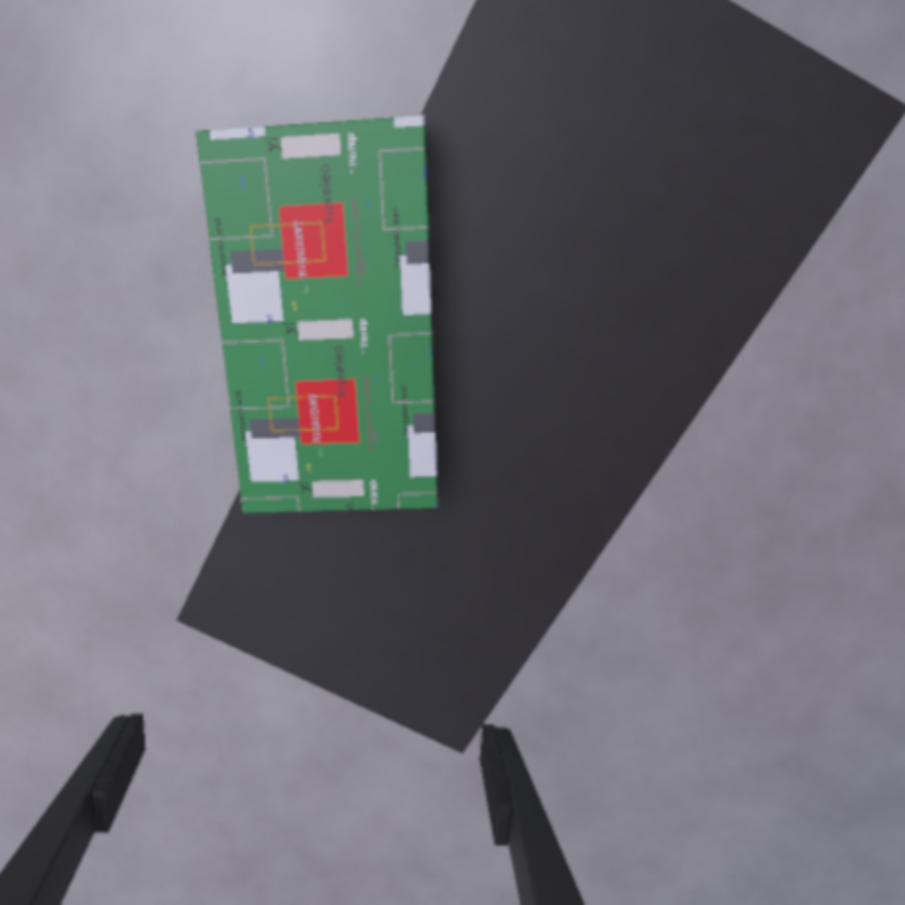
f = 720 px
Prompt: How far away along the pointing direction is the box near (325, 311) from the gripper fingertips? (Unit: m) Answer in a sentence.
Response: Only counting the approach direction, the box near (325, 311) is forward of the fingertip plane by 0.241 m.

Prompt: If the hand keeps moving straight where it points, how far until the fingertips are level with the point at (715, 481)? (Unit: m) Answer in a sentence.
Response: The approach-axis offset between the TCP and the point at (715, 481) is 0.269 m.

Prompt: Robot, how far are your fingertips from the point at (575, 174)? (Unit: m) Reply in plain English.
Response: Straight-line range from the fingertips to the point at (575, 174): 0.314 m.

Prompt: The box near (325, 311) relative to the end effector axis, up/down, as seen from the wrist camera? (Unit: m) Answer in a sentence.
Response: The up/down move of the end effector in its own frame that lines it up with the box near (325, 311) is 0.049 m up.

